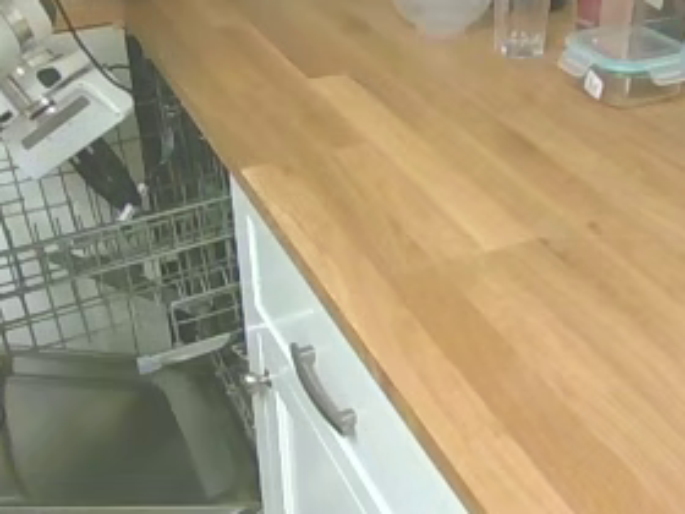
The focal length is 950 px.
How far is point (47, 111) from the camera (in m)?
1.211
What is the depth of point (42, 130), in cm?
124.1
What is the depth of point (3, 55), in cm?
110.4
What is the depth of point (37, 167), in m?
1.269
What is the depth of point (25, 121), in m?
1.238
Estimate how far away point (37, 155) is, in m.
1.259
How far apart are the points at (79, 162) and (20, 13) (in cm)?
22.7
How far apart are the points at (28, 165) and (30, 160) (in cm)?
1.0
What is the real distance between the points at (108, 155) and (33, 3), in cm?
22.6
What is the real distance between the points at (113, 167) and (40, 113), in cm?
11.3
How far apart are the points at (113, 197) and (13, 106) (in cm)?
16.9
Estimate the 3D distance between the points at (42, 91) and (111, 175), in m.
0.137
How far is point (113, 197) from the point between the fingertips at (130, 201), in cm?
2.3
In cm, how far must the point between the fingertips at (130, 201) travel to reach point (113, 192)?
2.6
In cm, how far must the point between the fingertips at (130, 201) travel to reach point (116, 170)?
4.8
